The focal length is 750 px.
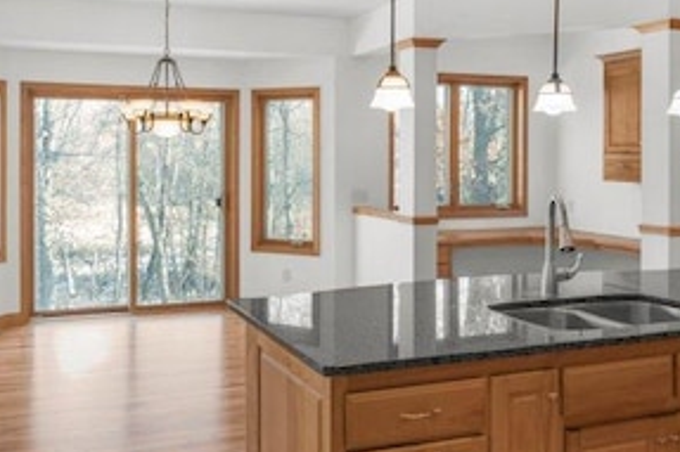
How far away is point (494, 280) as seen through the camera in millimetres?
3379

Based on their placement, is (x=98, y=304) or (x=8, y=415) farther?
(x=98, y=304)

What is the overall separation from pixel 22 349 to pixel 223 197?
2.33m

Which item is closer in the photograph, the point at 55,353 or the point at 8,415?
the point at 8,415

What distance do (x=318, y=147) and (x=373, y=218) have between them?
3.00ft

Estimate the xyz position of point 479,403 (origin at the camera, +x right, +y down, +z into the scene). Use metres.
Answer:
(0.39, 0.51, 2.31)

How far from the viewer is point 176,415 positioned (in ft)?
14.0

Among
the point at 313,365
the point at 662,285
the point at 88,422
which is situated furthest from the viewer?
the point at 88,422

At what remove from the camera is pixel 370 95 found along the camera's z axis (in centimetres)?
668

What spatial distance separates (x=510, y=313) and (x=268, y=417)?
99 centimetres

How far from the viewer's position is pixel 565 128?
7.33 metres

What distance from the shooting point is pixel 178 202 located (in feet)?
22.5

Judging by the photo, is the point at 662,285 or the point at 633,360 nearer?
the point at 633,360

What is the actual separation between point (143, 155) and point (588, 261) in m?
4.11

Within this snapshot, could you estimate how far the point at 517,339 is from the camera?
242 centimetres

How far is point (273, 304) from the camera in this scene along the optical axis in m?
2.77

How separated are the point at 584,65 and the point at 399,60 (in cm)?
216

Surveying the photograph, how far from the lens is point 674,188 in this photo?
5.10m

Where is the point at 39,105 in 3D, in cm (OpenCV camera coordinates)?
(-264, -106, 623)

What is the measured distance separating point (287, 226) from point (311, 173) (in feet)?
1.79

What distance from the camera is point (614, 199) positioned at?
6.90 meters

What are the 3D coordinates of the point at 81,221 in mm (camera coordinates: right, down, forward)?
(-2336, -44, 6540)

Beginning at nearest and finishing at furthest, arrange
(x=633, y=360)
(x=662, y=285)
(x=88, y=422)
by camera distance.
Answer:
(x=633, y=360) < (x=662, y=285) < (x=88, y=422)
